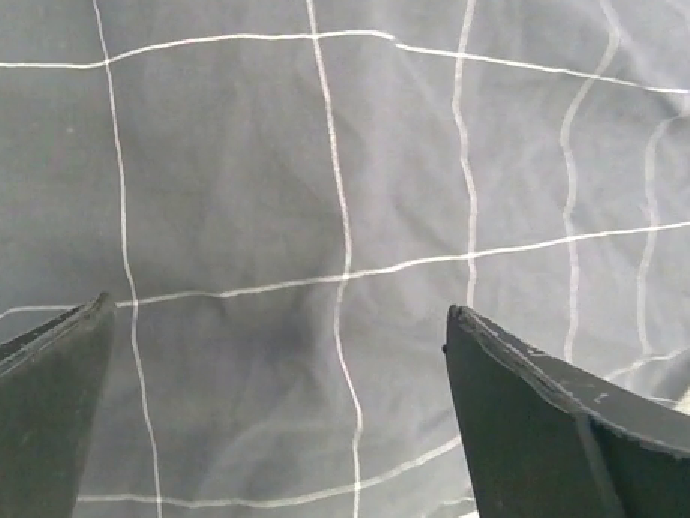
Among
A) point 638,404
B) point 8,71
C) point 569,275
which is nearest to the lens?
point 638,404

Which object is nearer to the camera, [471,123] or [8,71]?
[8,71]

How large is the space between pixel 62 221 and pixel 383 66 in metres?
0.148

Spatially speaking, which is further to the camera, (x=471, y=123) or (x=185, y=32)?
(x=471, y=123)

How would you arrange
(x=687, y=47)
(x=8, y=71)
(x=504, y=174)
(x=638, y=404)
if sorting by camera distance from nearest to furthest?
(x=638, y=404) < (x=8, y=71) < (x=504, y=174) < (x=687, y=47)

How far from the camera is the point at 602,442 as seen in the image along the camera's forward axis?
7.4 cm

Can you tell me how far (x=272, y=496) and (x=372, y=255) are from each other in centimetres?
11.1

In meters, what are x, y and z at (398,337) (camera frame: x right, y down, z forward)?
(0.023, 0.035, 0.265)

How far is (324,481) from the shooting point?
257mm

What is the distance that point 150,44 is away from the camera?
0.219 metres

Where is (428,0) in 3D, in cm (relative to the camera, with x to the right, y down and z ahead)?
(3.8, -11.7, 26.7)

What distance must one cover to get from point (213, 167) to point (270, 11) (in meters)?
0.067

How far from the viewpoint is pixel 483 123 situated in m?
0.298

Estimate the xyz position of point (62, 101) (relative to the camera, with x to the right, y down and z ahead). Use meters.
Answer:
(-0.108, -0.060, 0.215)

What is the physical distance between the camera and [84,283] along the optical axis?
0.221 meters

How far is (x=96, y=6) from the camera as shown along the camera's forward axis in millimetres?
216

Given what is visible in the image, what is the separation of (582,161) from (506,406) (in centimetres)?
27.9

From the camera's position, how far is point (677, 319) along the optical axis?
0.436 m

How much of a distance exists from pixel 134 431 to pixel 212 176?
108mm

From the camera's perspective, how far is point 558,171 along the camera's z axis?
1.110ft

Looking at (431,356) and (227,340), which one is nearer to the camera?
(227,340)

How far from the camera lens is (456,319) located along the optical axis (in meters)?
0.146

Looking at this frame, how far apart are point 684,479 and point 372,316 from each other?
0.652ft
